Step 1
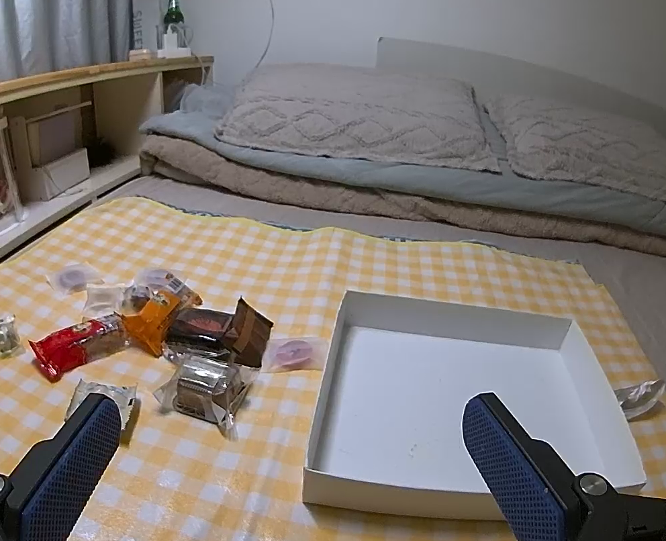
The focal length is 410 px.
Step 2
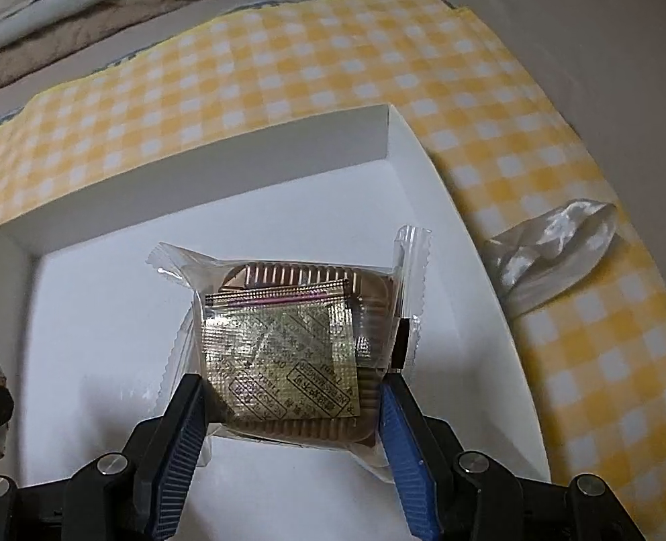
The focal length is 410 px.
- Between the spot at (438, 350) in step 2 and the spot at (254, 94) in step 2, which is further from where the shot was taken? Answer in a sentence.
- It's the spot at (254, 94) in step 2.
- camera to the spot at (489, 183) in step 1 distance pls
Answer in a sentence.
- It's roughly 0.899 m from the lens.
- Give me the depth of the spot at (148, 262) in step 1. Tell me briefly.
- Estimated at 0.618 m.
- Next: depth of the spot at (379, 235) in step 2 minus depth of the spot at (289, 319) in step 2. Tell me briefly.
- Roughly 0.150 m farther from the camera.
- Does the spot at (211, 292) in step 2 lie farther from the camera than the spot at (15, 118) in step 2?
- no
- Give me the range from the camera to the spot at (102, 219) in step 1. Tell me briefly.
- Roughly 0.693 m.
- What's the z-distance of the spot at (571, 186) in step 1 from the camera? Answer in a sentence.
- The spot at (571, 186) in step 1 sits about 0.881 m away.
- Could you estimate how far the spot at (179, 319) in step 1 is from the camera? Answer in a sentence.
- It's roughly 0.468 m from the lens.
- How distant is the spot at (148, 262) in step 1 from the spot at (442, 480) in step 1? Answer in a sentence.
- It comes to 0.532 m.
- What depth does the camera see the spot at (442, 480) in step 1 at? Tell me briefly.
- About 0.330 m from the camera.
